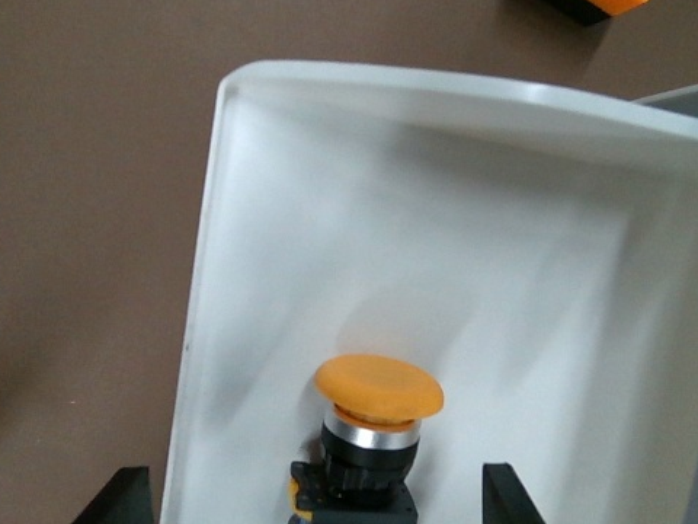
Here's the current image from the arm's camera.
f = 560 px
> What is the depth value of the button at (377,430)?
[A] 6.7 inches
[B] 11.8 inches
[A] 6.7 inches
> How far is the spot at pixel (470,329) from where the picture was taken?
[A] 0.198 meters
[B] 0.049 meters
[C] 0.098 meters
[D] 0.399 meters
[A] 0.198 meters
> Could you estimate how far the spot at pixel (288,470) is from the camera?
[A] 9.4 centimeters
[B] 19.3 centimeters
[B] 19.3 centimeters
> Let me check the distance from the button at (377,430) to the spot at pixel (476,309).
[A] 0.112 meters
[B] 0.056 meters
[B] 0.056 meters
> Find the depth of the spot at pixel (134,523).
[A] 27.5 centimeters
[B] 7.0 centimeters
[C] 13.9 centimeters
[C] 13.9 centimeters
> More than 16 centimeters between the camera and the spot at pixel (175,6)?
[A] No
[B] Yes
[B] Yes
